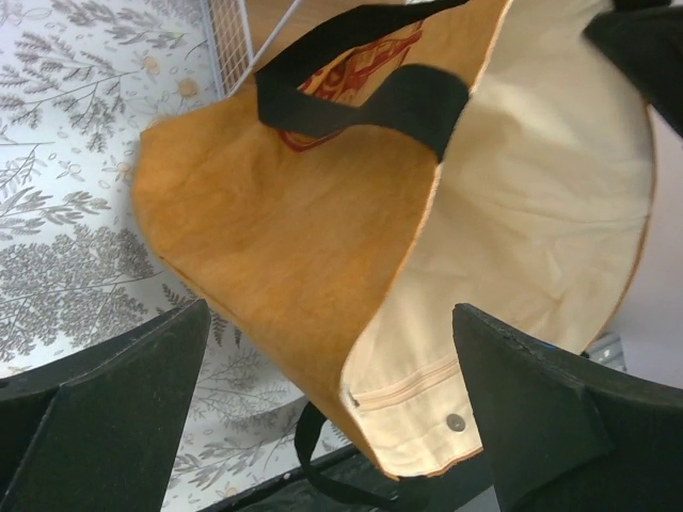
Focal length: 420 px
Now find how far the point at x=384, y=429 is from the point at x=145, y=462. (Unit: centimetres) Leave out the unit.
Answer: 19.9
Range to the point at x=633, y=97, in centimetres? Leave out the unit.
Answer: 24.5
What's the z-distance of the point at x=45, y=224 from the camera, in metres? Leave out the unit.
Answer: 0.325
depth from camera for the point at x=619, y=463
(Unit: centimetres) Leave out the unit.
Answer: 6.3
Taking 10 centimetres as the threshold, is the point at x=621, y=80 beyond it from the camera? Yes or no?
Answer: yes
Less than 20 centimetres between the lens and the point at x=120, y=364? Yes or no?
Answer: yes
